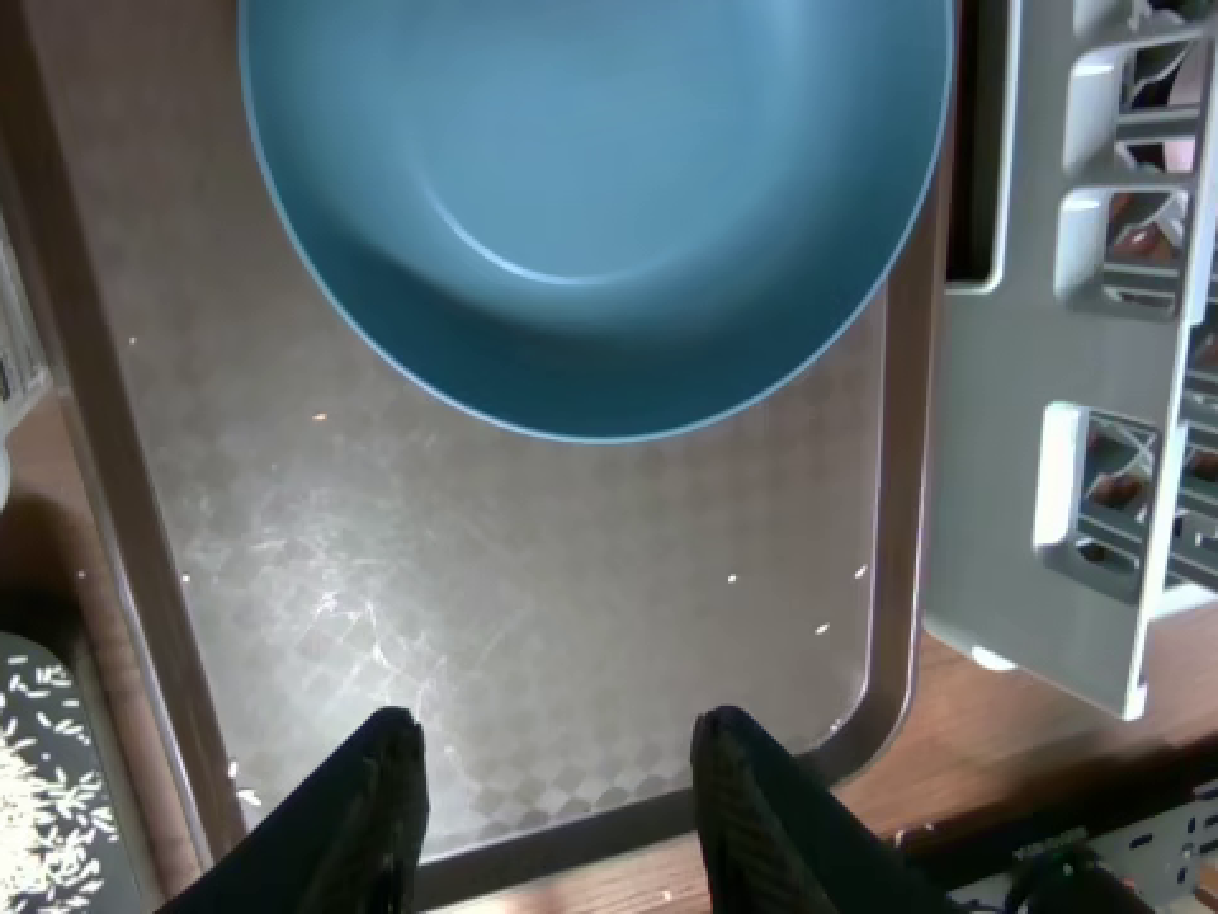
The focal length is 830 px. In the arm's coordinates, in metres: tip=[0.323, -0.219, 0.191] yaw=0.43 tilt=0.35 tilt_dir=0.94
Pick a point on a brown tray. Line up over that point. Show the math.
Brown tray: at (384, 554)
Spot straight below the gripper: (372, 398)
Error right in the image ≈ 0.001 m
Error up in the image ≈ -0.056 m
Image right, in the arm's axes = (cos(yaw), sin(yaw)) = (cos(0.43), sin(0.43)) = (0.909, 0.417)
Image up, in the arm's axes = (-sin(yaw), cos(yaw)) = (-0.417, 0.909)
Move = error right · image right + error up · image up = 0.001 · (0.909, 0.417) + (-0.056) · (-0.417, 0.909) = (0.024, -0.050) m
Target = tip + move = (0.323, -0.219) + (0.024, -0.050) = (0.347, -0.269) m
Distance to move = √(0.024² + (-0.050)²) = 0.055 m
Lined up to begin with (within 0.02 m)? 0.055 ≥ 0.02, so no
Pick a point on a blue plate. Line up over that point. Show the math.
Blue plate: at (600, 186)
Spot straight below the gripper: (372, 398)
Error right in the image ≈ 0.077 m
Error up in the image ≈ 0.068 m
Image right, in the arm's axes = (cos(yaw), sin(yaw)) = (cos(0.43), sin(0.43)) = (0.909, 0.417)
Image up, in the arm's axes = (-sin(yaw), cos(yaw)) = (-0.417, 0.909)
Move = error right · image right + error up · image up = 0.077 · (0.909, 0.417) + 0.068 · (-0.417, 0.909) = (0.042, 0.094) m
Target = tip + move = (0.323, -0.219) + (0.042, 0.094) = (0.365, -0.125) m
Distance to move = √(0.042² + 0.094²) = 0.103 m
Lined up to begin with (within 0.02 m)? 0.103 ≥ 0.02, so no
